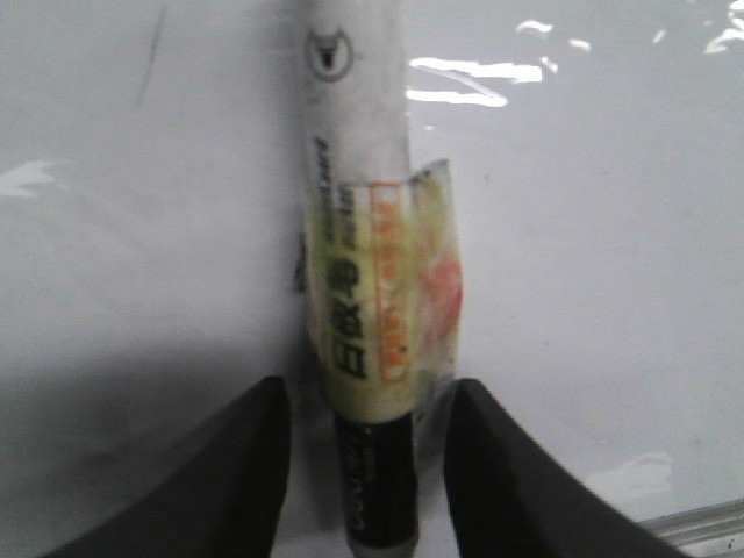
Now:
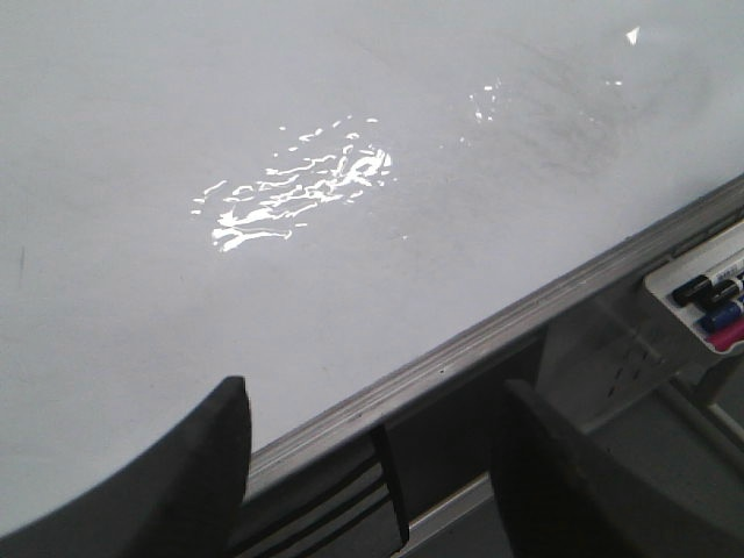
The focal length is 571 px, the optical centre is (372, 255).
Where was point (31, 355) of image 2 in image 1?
[163, 278]
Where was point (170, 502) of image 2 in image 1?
on the gripper
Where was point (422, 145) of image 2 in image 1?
out of view
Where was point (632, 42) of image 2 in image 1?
out of view
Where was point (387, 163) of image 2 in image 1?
out of view
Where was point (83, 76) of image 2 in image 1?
out of view
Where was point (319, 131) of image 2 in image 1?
out of view
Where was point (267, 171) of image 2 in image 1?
out of view
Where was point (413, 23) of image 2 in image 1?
out of view
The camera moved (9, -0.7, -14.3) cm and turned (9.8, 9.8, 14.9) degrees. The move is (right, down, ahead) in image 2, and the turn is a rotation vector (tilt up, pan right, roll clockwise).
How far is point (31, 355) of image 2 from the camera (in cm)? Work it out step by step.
In image 1: (163, 278)
Lens distortion: small
Without the rotation = (163, 278) rotated by (-9.8, -9.8, -14.9) degrees = (64, 456)
Shift in y = 456 - 355 = 101 px
Pixels from centre = 456 - 255 = 201 px
Depth = (focal length * move down - pixels from centre * move ahead) / shift = (571 * (-0.7) - 201 * (-14.3)) / 101 = (-399.7 - (-2874.3)) / 101 = 2474.6 / 101 = 24.5 cm
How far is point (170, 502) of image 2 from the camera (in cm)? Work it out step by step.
In image 1: it moves with the camera, so can't triangulate
Estimated depth ≈ 7.1 cm
